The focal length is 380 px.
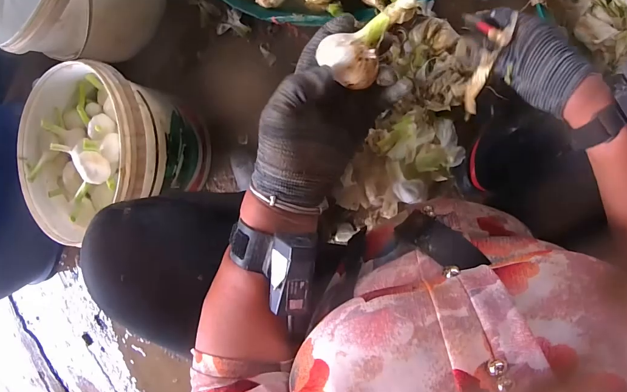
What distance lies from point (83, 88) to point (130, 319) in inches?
18.62

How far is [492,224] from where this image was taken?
349 mm

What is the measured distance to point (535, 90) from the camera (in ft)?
0.887

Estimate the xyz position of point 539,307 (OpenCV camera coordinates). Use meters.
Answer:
(0.137, 0.075, 0.196)

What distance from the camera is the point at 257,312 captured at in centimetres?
30.4

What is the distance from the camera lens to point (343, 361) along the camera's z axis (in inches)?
8.67

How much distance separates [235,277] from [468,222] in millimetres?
227

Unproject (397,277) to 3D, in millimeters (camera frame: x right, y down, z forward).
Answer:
(70, 71, 309)

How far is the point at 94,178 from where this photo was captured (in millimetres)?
507

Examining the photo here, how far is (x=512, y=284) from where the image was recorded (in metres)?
0.220

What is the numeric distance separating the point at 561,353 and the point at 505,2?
0.711 m

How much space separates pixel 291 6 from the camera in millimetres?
553

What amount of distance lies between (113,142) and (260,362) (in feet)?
1.378

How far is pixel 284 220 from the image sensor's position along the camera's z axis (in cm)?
30.8

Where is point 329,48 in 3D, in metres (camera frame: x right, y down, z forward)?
(0.011, -0.117, 0.281)

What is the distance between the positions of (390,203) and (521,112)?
0.289 m

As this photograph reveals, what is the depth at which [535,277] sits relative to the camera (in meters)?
0.216
